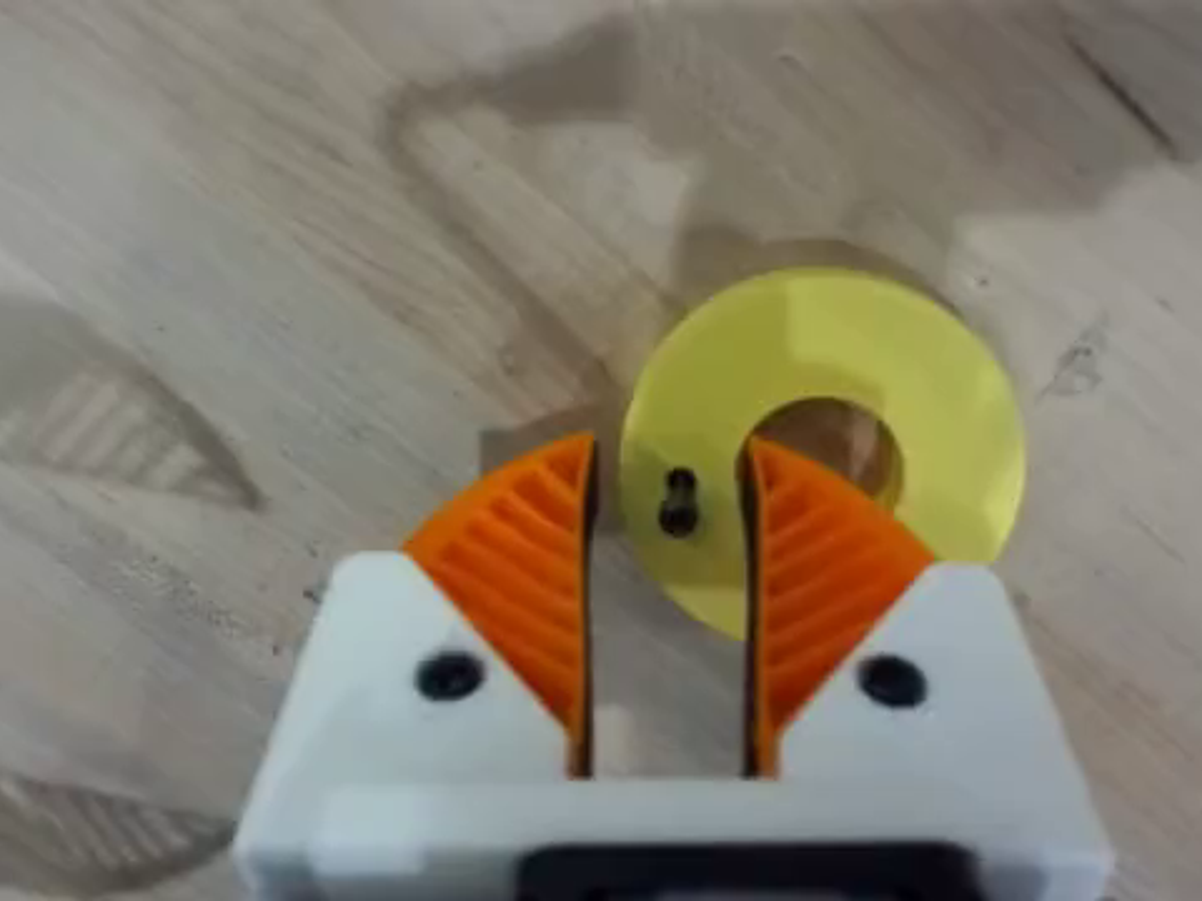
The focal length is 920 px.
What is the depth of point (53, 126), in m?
0.206
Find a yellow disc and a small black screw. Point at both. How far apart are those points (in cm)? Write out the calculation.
Yellow disc: at (932, 376), depth ≈ 19.8 cm
Small black screw: at (679, 501), depth ≈ 19.8 cm
Offset across the image ≈ 6.1 cm
Depth offset = 19.8 − 19.8 = 0.0 cm
Straight-line distance = √(offset across the image² + depth offset²) = √(6.1² + 0.0²) = 6.1 cm
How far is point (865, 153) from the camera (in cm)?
20.0
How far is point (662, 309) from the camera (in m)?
0.212
